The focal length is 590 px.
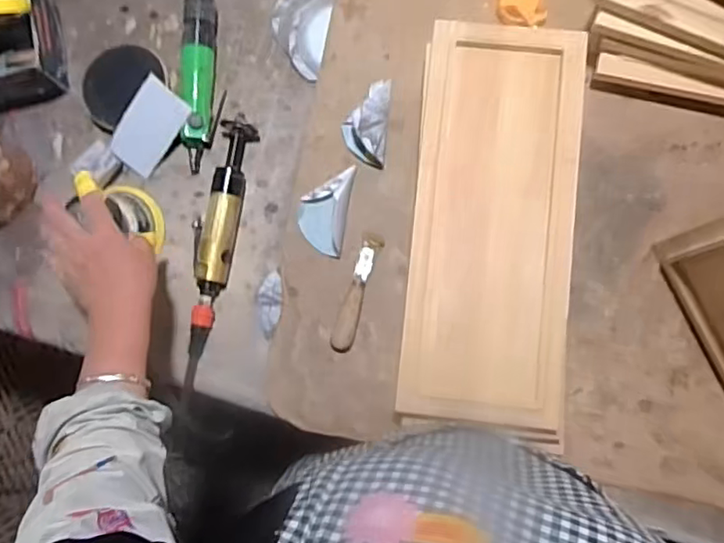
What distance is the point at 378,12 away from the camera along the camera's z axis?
2.578 ft

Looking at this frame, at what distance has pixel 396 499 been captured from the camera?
0.31 m

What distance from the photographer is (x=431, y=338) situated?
2.174 feet

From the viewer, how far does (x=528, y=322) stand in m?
0.66

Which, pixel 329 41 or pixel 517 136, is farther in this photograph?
pixel 329 41

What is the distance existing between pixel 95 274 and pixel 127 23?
426 millimetres

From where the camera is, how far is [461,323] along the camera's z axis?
0.67m

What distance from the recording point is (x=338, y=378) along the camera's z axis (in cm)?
71.6

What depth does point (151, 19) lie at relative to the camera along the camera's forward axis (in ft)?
2.70

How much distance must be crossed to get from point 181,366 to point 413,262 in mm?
320

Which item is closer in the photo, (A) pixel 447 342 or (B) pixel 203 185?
(A) pixel 447 342

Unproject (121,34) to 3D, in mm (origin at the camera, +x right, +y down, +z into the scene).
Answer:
(-335, -330, 831)

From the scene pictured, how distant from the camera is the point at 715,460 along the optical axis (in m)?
0.67

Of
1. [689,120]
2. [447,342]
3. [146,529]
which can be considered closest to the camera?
[146,529]

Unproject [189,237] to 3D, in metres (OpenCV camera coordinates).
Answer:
(-0.224, -0.044, 0.767)

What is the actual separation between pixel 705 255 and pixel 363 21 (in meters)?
0.51

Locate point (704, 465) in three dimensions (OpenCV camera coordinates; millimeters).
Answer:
(392, 222, 672)

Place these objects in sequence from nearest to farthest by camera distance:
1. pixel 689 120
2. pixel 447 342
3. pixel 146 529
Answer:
pixel 146 529
pixel 447 342
pixel 689 120

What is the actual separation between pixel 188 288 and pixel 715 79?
2.207 ft

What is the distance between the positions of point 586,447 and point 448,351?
202mm

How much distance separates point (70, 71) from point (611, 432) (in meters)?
0.84

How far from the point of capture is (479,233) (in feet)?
2.22

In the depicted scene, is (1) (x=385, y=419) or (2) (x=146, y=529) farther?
(1) (x=385, y=419)
